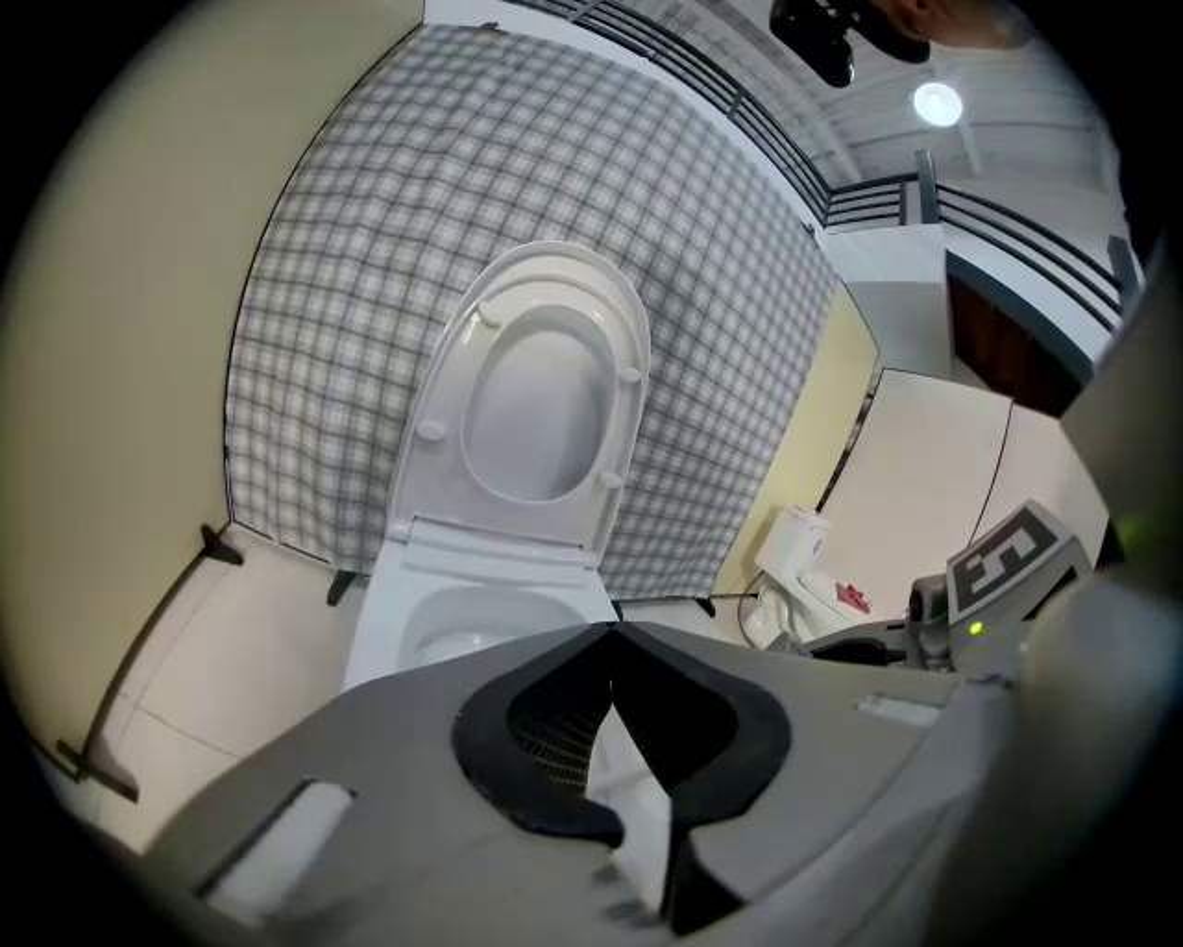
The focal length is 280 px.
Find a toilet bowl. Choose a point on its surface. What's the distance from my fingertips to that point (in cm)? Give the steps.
Where the fingertips would meet: pixel (614, 603), depth ≈ 11.0 cm
Toilet bowl: pixel (446, 627), depth ≈ 36.9 cm
Forward = object depth − fingertip depth = 36.9 − 11.0 = 25.9 cm
Right of the fingertips ≈ -23.7 cm
Down from the fingertips ≈ 18.2 cm
Total distance = √(forward² + right² + down²) = √(25.9² + (-23.7)² + 18.2²) = 39.5 cm
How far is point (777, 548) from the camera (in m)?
1.096
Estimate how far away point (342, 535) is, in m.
0.607
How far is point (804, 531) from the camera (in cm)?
100.5
